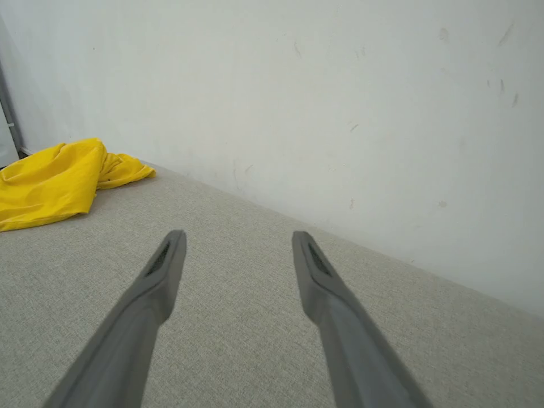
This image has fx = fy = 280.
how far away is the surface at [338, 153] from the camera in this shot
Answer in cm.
Around 48.2 cm
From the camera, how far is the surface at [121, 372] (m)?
Around 0.057 m
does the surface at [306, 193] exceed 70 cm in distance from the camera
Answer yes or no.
No
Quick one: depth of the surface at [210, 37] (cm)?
Around 52.1 cm
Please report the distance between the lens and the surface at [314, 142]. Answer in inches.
Around 19.5 in
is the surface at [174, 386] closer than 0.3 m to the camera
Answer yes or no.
Yes
